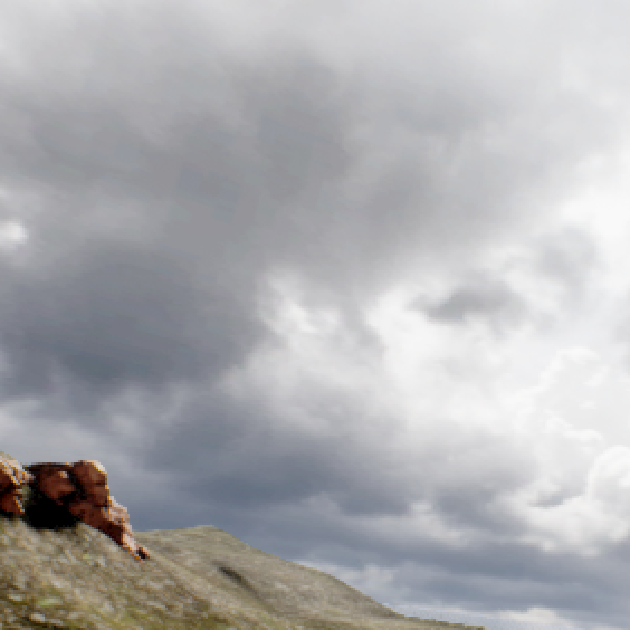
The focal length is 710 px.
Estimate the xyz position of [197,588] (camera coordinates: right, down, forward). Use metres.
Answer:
(-12.17, 30.65, 78.73)

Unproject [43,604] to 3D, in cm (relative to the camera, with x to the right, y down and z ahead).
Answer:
(-2165, 2461, 6186)

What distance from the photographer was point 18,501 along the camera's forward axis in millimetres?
74184

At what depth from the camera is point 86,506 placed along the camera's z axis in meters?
81.0

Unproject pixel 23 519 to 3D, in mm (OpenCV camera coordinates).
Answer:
(-26916, 20577, 73502)

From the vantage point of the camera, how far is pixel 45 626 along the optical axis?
58.6 m

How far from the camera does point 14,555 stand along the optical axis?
2685 inches

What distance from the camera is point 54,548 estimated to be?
72859mm

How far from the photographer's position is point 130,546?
266 ft

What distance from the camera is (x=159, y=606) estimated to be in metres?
69.9

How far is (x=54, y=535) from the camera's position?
74.7 metres

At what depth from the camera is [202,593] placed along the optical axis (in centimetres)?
7756
